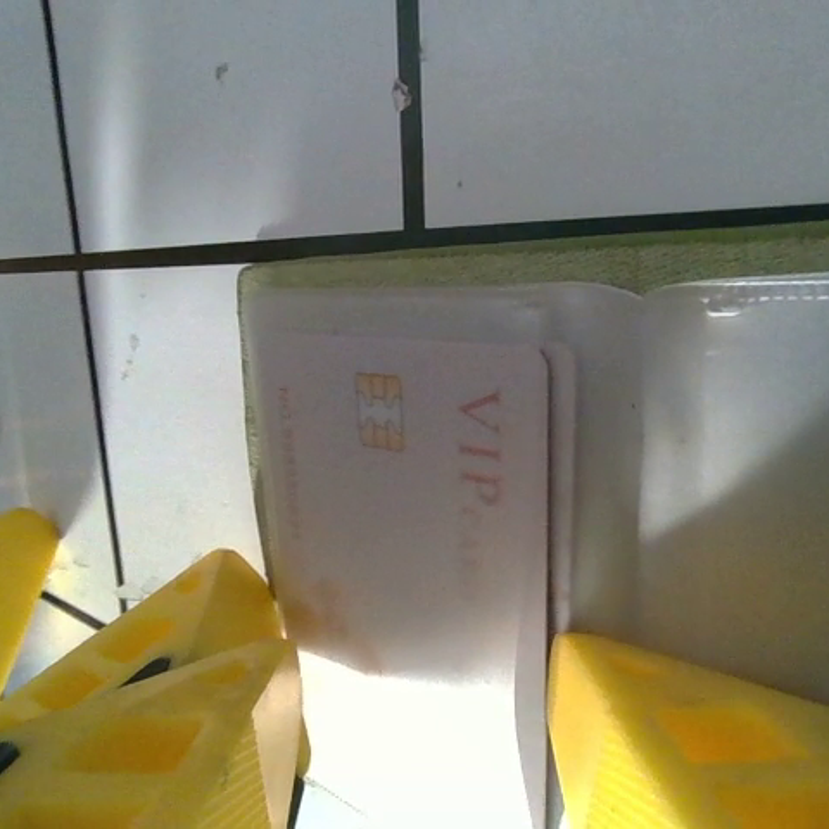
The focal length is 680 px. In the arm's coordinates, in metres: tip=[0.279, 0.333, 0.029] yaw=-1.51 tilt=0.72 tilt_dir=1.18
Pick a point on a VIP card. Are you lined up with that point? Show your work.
VIP card: pixel (411, 484)
Going straight down, the gripper lands at: (468, 643)
Gap right in the picture ~ -0.008 m
Gap up in the picture ~ 0.024 m
Picture right, in the arm's axes = (cos(yaw), sin(yaw)) = (cos(-1.51), sin(-1.51)) = (0.061, -0.998)
Picture up, in the arm's axes = (-sin(yaw), cos(yaw)) = (0.998, 0.061)
Move = gap right * picture right + gap up * picture up = -0.008 * (0.061, -0.998) + 0.024 * (0.998, 0.061) = (0.023, 0.009) m
Target = tip + move = (0.279, 0.333) + (0.023, 0.009) = (0.302, 0.342) m
Distance to move = sqrt(0.023**2 + 0.009**2) = 0.025 m
Lined up (within 0.02 m)? 0.025 >= 0.02, so no
